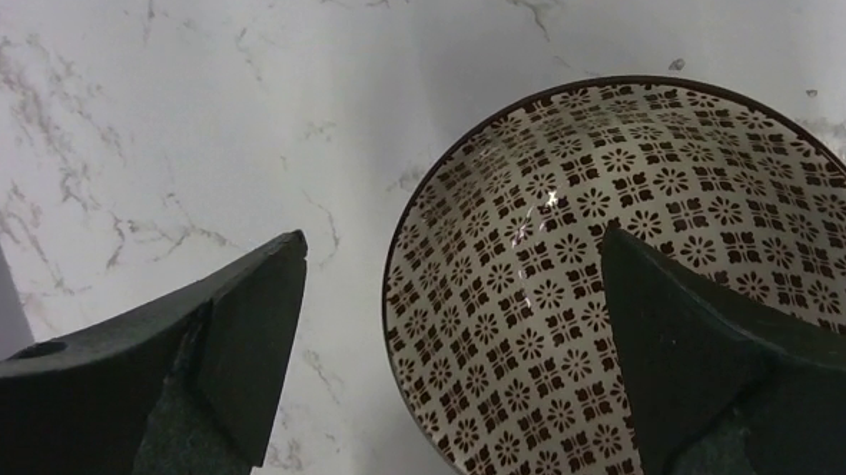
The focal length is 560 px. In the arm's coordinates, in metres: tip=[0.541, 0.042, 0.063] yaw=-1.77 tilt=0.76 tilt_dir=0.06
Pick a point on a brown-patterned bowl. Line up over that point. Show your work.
Brown-patterned bowl: pixel (637, 213)
Where the gripper would land: (457, 237)
Error right in the image ~ 0.050 m
Error up in the image ~ 0.002 m
Image right, in the arm's axes = (cos(yaw), sin(yaw)) = (cos(-1.77), sin(-1.77)) = (-0.198, -0.980)
Image up, in the arm's axes = (-sin(yaw), cos(yaw)) = (0.980, -0.198)
Move = error right * image right + error up * image up = 0.050 * (-0.198, -0.980) + 0.002 * (0.980, -0.198) = (-0.008, -0.049) m
Target = tip + move = (0.541, 0.042) + (-0.008, -0.049) = (0.533, -0.007) m
Length of the move = sqrt((-0.008)**2 + (-0.049)**2) = 0.050 m
Lined up before moving (within 0.02 m)? 0.050 >= 0.02, so no
